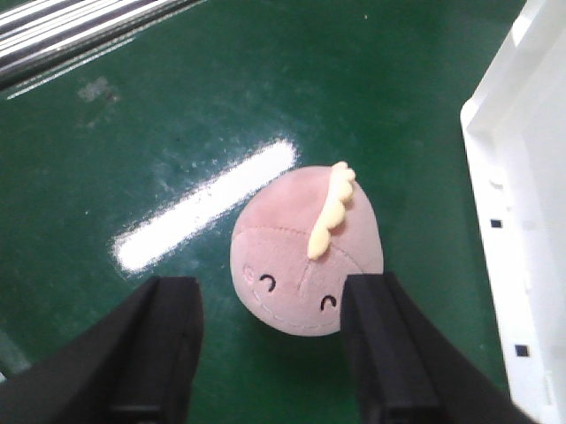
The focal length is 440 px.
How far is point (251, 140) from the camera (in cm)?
32.5
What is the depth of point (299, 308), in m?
0.203
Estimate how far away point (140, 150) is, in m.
0.320
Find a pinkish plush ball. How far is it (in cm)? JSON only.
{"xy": [305, 233], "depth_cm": 20.2}
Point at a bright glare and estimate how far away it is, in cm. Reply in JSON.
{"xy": [138, 247], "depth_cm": 28.3}
